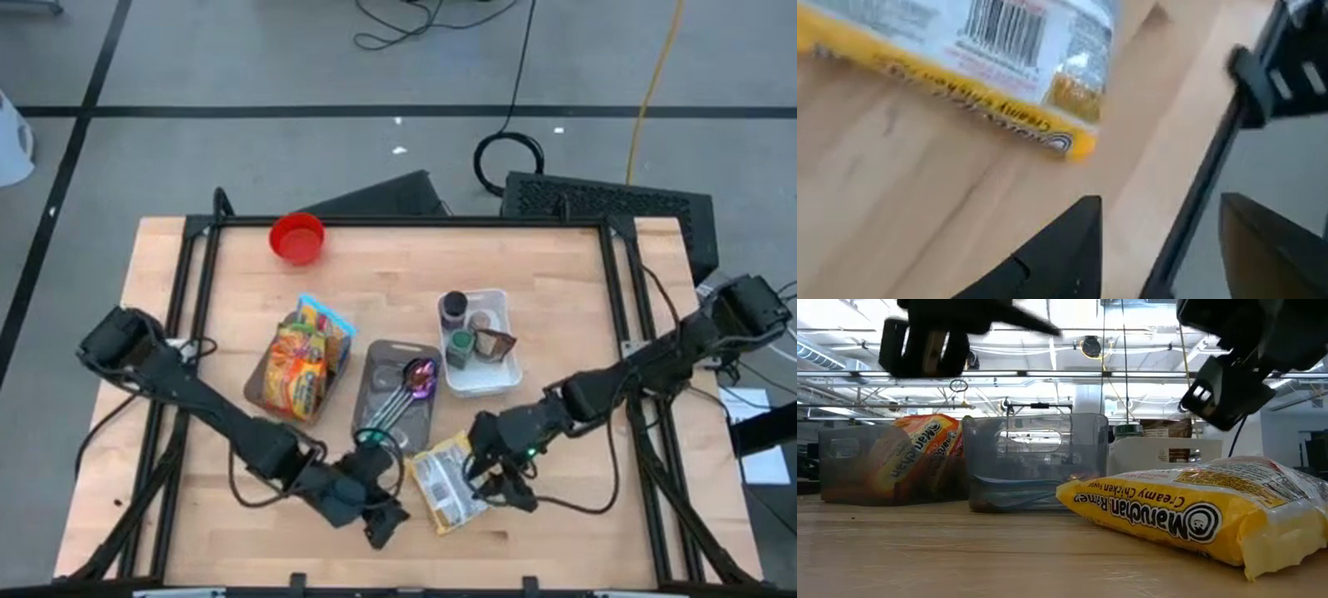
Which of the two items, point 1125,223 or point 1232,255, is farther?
point 1125,223

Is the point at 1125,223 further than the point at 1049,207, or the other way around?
the point at 1125,223

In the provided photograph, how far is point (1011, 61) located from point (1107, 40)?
5.1cm

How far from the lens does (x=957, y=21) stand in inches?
6.60

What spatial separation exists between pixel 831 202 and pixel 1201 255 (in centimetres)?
20.7

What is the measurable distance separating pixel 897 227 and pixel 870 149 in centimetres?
3.0

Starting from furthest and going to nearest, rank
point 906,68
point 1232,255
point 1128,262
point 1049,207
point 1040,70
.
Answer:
1. point 1128,262
2. point 1049,207
3. point 1040,70
4. point 906,68
5. point 1232,255

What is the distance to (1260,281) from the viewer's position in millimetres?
80

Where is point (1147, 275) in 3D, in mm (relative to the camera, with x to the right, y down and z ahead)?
(47, 68, 261)

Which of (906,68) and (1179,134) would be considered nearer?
(906,68)

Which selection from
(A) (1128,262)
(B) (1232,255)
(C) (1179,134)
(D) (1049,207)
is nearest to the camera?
(B) (1232,255)

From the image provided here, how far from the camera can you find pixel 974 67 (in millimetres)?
171

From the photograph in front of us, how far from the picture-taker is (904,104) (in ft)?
0.620

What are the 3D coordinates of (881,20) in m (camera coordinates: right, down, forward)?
(-0.057, -0.041, 0.156)

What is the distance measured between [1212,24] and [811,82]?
250mm

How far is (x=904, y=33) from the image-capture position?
15.9 centimetres

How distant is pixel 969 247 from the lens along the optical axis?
200 millimetres

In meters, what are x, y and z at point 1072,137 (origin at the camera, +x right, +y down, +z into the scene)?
(0.005, -0.005, 0.209)

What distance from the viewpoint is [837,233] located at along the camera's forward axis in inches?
6.76

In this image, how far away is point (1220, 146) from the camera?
1.028 feet

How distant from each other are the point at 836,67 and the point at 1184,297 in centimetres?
21.4

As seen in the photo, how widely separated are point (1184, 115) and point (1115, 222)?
3.44 inches

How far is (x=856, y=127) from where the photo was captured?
0.584ft
